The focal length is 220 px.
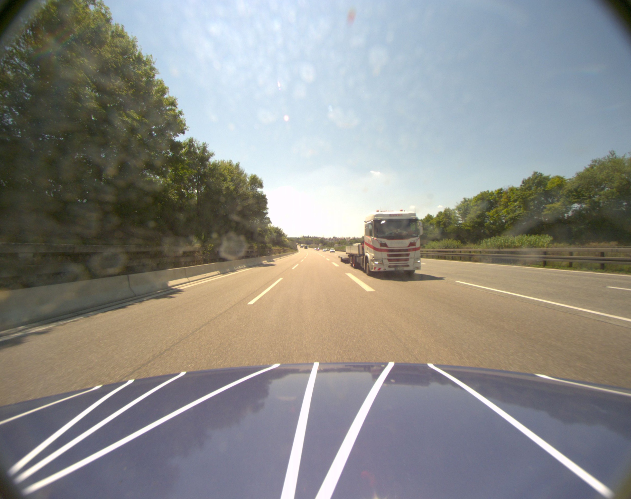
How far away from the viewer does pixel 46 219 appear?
836 centimetres

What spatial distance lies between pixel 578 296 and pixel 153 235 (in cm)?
1900

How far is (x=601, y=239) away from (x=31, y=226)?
53.8 metres

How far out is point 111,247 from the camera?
8898mm

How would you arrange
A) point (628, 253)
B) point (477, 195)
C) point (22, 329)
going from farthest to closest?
point (477, 195), point (628, 253), point (22, 329)

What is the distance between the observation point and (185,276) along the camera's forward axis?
11.6 meters

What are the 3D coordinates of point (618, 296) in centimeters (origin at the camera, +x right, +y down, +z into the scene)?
(889, 131, 654)

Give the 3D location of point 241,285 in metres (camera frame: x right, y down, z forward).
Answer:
(-3.73, 1.65, 10.98)

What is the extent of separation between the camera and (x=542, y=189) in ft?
124

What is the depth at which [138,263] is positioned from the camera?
991 cm

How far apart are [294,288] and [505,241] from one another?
16.9 m

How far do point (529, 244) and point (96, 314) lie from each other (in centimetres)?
2345

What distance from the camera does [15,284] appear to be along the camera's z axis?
238 inches

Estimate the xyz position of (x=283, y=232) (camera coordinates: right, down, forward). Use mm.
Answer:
(-9456, -5622, 64128)

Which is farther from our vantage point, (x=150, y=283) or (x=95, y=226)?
(x=95, y=226)

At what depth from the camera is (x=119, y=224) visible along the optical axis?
37.0 ft

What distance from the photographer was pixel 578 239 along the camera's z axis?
32971mm

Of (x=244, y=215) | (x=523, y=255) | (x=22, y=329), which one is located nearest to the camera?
(x=22, y=329)

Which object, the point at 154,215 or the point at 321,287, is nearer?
the point at 321,287

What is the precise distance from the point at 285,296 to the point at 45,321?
20.2 ft

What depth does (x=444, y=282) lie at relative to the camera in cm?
988

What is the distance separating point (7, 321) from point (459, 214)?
2900 inches

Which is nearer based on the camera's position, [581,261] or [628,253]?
[628,253]
